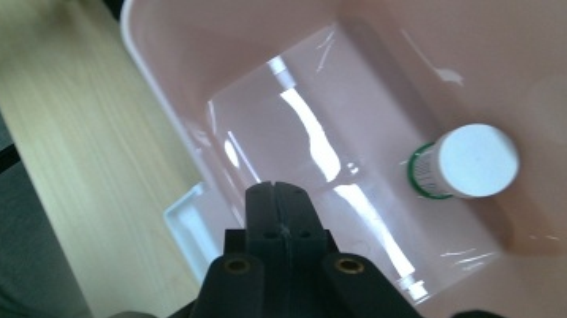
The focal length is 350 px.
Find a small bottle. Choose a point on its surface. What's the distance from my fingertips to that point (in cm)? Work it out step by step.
Where the fingertips would meet: at (270, 209), depth ≈ 11.2 cm
Small bottle: at (472, 159), depth ≈ 18.6 cm
Forward = object depth - fingertip depth = 18.6 - 11.2 = 7.4 cm
Right of the fingertips ≈ 11.6 cm
Down from the fingertips ≈ -2.3 cm
Straight-line distance = sqrt(forward^2 + right^2 + down^2) = sqrt(7.4^2 + 11.6^2 + (-2.3)^2) = 14.0 cm
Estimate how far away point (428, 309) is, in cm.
23.5
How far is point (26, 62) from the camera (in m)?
0.289
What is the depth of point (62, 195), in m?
0.273
